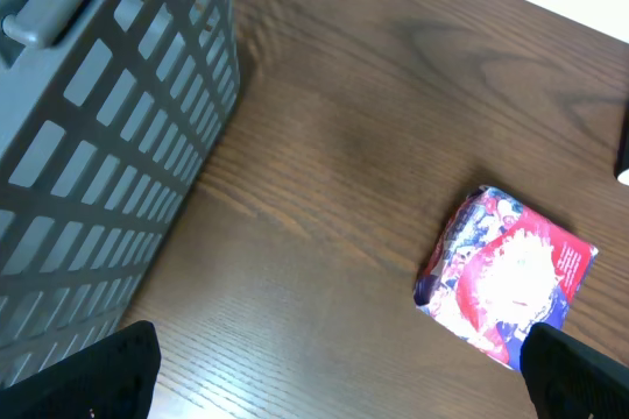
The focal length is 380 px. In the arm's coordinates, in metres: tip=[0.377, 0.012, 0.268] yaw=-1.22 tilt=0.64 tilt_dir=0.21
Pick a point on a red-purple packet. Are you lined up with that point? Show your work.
Red-purple packet: at (501, 278)
Where the gripper would land if lowered straight down: (307, 295)
Gap right in the image ~ 0.162 m
Gap up in the image ~ 0.016 m
Image right, in the arm's axes = (cos(yaw), sin(yaw)) = (cos(-1.22), sin(-1.22)) = (0.344, -0.939)
Image up, in the arm's axes = (-sin(yaw), cos(yaw)) = (0.939, 0.344)
Move = gap right * image right + gap up * image up = 0.162 * (0.344, -0.939) + 0.016 * (0.939, 0.344) = (0.071, -0.147) m
Target = tip + move = (0.377, 0.012) + (0.071, -0.147) = (0.448, -0.135) m
Distance to move = sqrt(0.071**2 + (-0.147)**2) = 0.163 m
Lined up (within 0.02 m)? 0.163 >= 0.02, so no
